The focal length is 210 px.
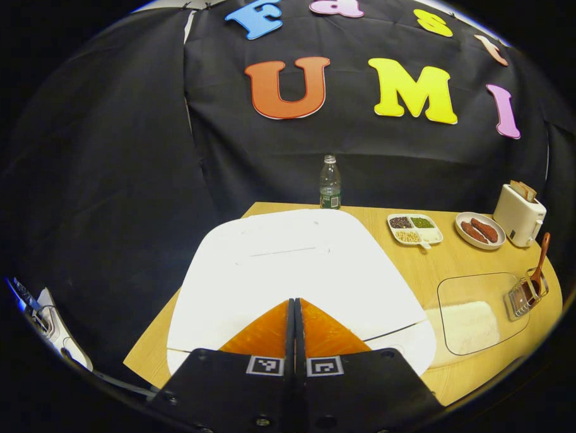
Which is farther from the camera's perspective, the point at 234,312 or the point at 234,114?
the point at 234,114

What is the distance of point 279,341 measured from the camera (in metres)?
0.092

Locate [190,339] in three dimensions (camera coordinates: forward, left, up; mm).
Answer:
(142, 97, -133)

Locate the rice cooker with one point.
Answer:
[291,271]

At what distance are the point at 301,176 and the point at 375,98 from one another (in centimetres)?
44.1

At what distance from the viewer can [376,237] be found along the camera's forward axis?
49.4 cm

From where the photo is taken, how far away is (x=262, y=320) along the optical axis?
0.118m

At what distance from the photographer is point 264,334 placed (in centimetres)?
9.9

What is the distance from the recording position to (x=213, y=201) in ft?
2.927

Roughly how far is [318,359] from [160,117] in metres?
0.874

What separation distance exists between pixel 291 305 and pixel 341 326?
0.149 ft

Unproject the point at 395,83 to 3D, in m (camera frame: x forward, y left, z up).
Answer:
(0.490, -0.374, 0.548)

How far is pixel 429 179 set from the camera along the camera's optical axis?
2.107ft

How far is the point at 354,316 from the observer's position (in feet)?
0.523

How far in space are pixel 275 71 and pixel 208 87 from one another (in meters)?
0.283

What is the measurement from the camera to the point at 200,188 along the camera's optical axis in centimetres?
82.2

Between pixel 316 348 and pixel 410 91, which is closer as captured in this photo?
pixel 316 348

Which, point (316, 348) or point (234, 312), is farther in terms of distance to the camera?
point (234, 312)
